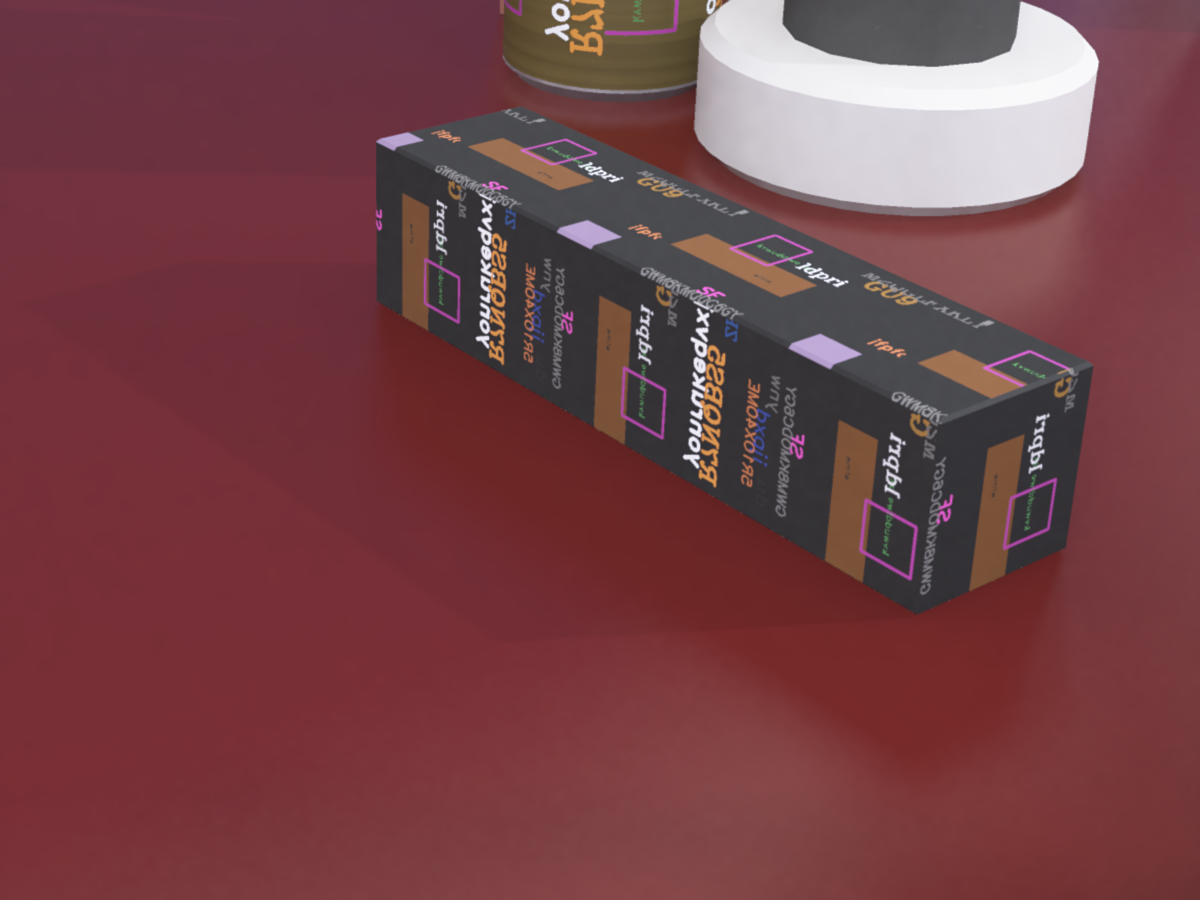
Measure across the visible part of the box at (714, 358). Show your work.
True size: about 5.9 cm
Edges: (665, 468), (776, 221)
Apparent size = sqrt((776 - 665)^2 + (468 - 221)^2) = 271 px
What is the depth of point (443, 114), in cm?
67.5
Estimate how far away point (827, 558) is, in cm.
45.1
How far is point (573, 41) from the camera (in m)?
0.680
